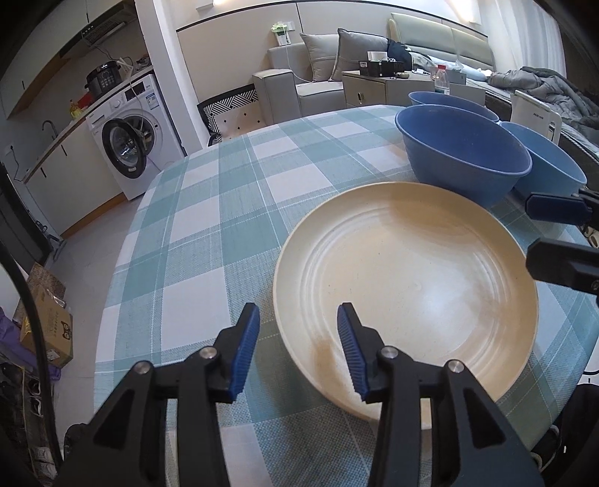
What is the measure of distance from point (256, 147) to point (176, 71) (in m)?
1.402

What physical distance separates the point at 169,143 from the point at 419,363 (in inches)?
69.02

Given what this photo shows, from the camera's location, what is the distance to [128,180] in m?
1.351

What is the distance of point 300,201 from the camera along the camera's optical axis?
0.274 m

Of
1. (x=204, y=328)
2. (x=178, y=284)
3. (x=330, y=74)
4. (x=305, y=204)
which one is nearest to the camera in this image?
(x=204, y=328)

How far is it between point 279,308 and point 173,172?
458mm

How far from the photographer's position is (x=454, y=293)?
0.482 feet

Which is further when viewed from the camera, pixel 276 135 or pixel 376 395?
pixel 276 135

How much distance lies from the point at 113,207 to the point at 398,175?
7.223ft

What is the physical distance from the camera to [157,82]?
1.013 meters

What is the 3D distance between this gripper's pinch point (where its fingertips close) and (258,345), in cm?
6.0

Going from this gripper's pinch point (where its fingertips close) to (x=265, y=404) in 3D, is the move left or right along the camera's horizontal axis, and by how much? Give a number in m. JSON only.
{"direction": "left", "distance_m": 0.022}

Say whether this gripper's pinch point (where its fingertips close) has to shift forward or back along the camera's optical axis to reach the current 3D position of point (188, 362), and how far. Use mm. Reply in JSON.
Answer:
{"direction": "back", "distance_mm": 63}

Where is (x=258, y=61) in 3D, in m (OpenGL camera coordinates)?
(-0.338, 1.613, -1.478)

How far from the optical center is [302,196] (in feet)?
0.924

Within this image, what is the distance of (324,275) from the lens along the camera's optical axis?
174mm

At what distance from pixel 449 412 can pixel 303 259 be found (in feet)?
0.474

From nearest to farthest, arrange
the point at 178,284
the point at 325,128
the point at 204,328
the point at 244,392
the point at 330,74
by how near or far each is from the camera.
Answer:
the point at 244,392, the point at 204,328, the point at 178,284, the point at 325,128, the point at 330,74

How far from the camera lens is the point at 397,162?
30.5cm

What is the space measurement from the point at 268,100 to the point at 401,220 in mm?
1334

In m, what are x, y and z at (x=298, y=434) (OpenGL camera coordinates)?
(0.000, -0.123, -0.115)

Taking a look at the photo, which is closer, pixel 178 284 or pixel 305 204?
pixel 178 284

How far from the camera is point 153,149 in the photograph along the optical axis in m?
1.291

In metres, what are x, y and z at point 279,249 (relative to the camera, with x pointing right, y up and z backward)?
(-0.018, -0.001, -0.227)

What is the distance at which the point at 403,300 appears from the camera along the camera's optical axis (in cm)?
15.2

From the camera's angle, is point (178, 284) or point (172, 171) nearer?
point (178, 284)

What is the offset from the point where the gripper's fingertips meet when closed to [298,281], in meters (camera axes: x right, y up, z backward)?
(0.001, 0.011, -0.035)
